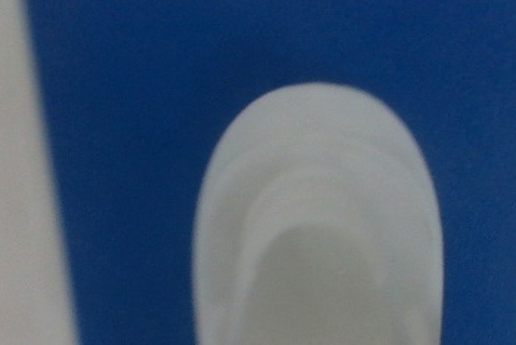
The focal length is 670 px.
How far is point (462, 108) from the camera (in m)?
0.15
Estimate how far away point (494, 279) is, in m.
0.16
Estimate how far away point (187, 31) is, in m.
0.15
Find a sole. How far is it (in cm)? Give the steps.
Pixel: (318, 326)
Edge pixels: (194, 304), (441, 304)
Apparent size = 441 - 194 = 247 px
Actual size ~ 6.2 cm
Distance = focal length * actual size / apparent size = 670 * 6.2 / 247 = 16.8 cm
